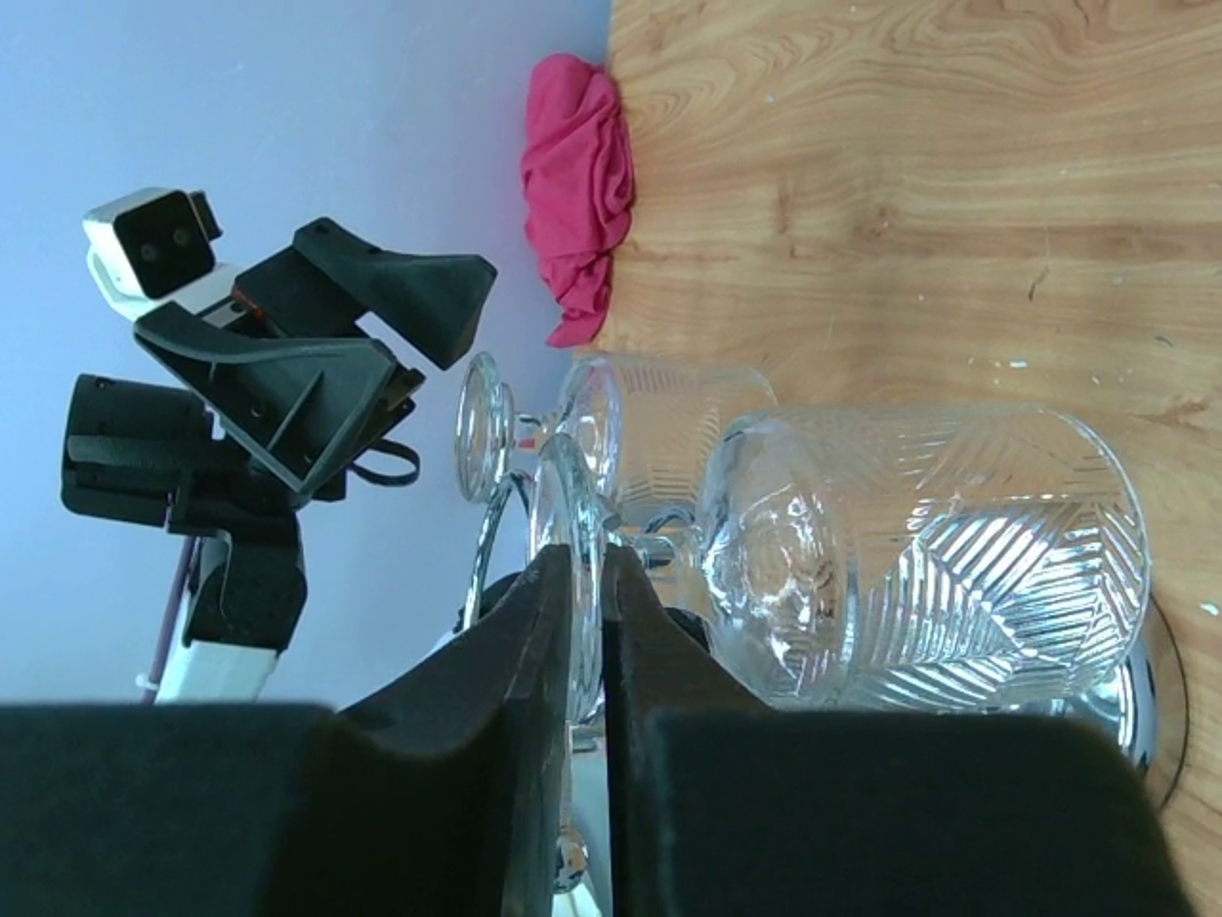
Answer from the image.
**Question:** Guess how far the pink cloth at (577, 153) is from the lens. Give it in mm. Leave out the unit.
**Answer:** 731

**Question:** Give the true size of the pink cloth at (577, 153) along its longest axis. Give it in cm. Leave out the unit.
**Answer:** 26

